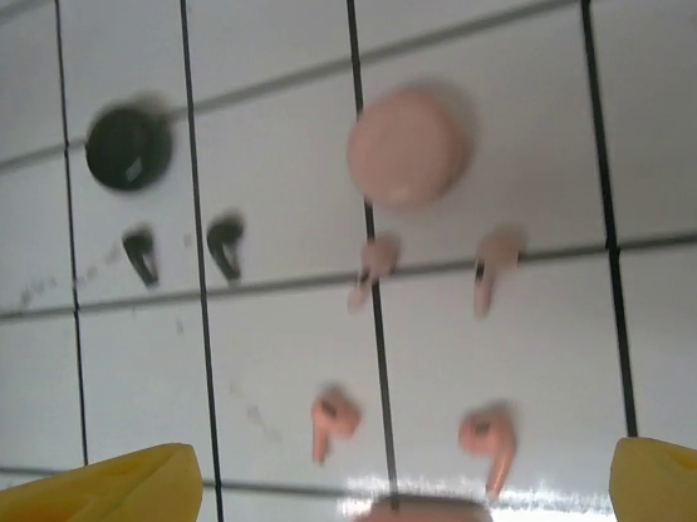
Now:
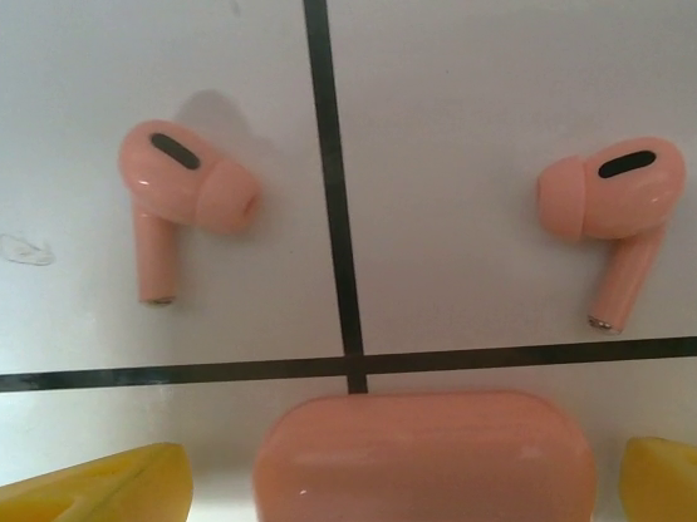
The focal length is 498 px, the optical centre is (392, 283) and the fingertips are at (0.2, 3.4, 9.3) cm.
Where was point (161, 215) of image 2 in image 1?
[322, 431]
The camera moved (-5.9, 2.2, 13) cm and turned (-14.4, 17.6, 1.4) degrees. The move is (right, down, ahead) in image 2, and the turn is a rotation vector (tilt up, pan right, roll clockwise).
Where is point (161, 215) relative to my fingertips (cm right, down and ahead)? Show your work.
In image 1: (322, 431)
Lens distortion: small
Without the rotation = (322, 431) rotated by (14.4, -17.6, -1.4) degrees = (162, 312)
Disparity in y = 312 − 215 = 97 px
Pixels from centre = 312 − 283 = 29 px
Depth = (focal length × move down − pixels from centre × move ahead) / disparity = (498 × 2.2 − 29 × 13) / 97 = (1095.6 − 377) / 97 = 718.6 / 97 = 7.4 cm
Right of the camera = (x − centre x) × depth / focal length = (161 − 392) × 7.4 / 498 = -3.4 cm
Down from the camera = (y − centre y) × depth / focal length = (215 − 283) × 7.4 / 498 = -1.0 cm
Offset = (right, down, depth) − fingertips = (-3.4, -1.0, 7.4) − (0.2, 3.4, 9.3) = (-3.6, -4.4, -1.9) cm
If I closed now, would that point be between the fingertips? no
